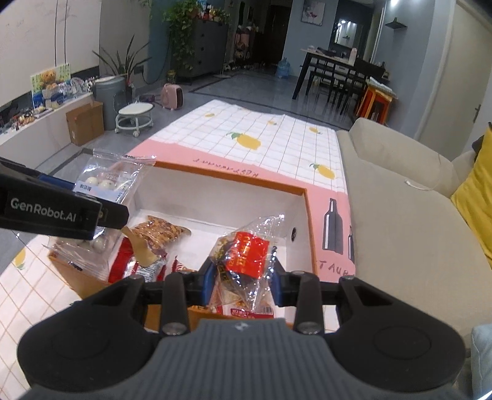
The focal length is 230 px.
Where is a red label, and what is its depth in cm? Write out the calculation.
Pixel: (248, 250)
Edges: (230, 249), (265, 259)
Size in pixels = √((265 - 230)² + (259 - 249)²) = 36 px
Physical size ≈ 2.0 cm
Depth = focal length · physical size / size in pixels = 230 · 2.0 / 36 = 12.8 cm
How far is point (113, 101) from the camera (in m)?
1.357
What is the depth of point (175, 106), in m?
1.885
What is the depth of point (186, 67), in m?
2.528
